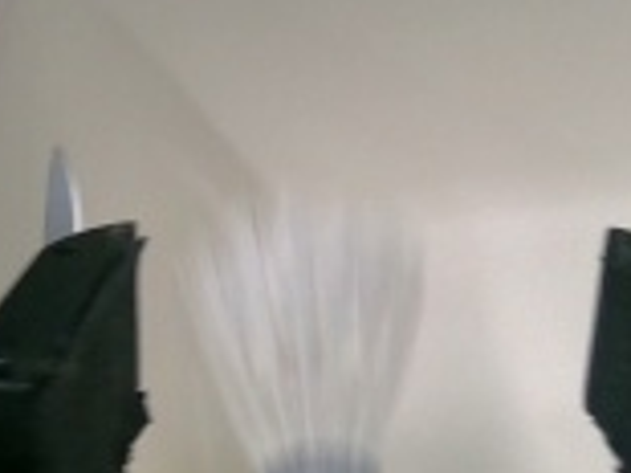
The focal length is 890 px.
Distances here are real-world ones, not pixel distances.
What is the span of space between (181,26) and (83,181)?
5.3 cm

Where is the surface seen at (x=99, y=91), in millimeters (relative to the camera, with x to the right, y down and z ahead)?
(-54, -36, 219)

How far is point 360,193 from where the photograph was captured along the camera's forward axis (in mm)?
298

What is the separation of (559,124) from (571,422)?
0.10 meters

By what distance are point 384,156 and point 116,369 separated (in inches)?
8.18

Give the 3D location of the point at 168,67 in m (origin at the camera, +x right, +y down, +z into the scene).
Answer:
(-0.040, -0.046, 0.241)

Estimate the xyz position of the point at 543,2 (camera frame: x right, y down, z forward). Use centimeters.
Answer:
(6.5, -6.7, 25.3)

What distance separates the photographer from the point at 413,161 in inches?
11.48

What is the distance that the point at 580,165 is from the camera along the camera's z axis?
0.30 metres

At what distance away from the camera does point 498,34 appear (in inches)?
10.23

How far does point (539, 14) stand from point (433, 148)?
0.180ft

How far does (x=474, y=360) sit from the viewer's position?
0.920 ft

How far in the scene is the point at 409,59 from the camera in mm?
261

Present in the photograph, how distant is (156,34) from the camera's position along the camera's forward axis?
0.760ft

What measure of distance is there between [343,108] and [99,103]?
8.1cm

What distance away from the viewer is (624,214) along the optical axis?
1.017ft

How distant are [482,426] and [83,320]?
0.21 m

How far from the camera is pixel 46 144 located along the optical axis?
18.5 cm
